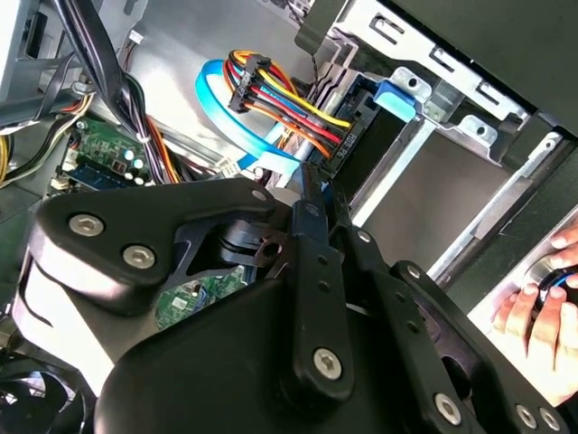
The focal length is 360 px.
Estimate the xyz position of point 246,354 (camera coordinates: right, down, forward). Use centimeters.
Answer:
(-0.8, 2.6, 6.7)

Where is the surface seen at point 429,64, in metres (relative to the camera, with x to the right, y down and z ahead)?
(0.050, -0.054, 0.126)

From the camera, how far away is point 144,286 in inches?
2.59

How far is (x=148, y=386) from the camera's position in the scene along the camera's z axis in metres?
0.055

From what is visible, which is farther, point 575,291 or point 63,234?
point 575,291

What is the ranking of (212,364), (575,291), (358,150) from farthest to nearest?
(575,291), (358,150), (212,364)

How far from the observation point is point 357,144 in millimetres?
156

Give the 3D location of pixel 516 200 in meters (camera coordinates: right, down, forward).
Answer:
(0.094, -0.006, 0.147)

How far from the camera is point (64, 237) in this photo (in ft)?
0.215

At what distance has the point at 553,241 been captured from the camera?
0.347 metres

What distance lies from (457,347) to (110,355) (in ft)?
0.274

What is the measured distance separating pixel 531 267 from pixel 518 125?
292mm

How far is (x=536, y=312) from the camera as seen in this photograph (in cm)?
34.8

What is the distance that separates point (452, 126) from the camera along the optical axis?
0.147 meters

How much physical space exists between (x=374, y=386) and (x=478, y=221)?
0.109m

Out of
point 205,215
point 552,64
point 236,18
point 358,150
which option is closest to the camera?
point 205,215

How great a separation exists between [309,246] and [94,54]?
0.486 ft

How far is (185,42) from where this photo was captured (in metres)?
0.275

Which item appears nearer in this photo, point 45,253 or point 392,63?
point 45,253

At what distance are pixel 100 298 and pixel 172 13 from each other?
267 mm

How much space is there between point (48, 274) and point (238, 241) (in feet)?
0.173

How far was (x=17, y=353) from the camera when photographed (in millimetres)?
320

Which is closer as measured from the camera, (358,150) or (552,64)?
(552,64)
